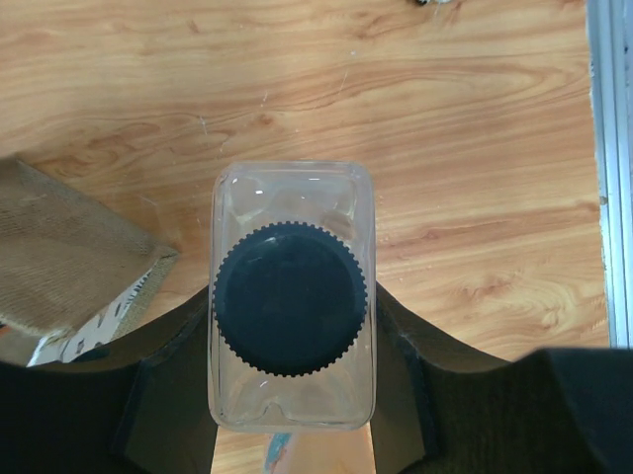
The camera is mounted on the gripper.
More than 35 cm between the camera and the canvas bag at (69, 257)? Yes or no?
No.
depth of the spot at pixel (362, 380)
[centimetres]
11.0
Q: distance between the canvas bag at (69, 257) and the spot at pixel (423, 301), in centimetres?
25.7
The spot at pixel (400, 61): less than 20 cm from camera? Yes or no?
No.
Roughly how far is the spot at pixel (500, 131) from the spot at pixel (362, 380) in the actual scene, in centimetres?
26.9
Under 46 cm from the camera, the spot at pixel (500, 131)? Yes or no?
Yes.
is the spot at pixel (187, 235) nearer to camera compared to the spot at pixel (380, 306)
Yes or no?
No.
